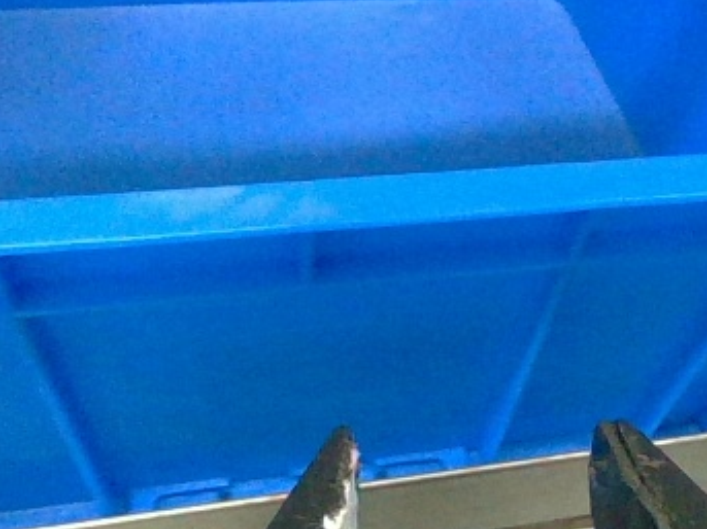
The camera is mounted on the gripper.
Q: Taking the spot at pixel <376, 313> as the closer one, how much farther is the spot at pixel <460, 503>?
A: 98 mm
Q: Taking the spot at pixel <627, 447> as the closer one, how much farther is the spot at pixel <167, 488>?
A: 200 mm
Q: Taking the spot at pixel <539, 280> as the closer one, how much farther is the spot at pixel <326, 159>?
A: 219 mm
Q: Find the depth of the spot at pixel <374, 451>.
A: 292 mm
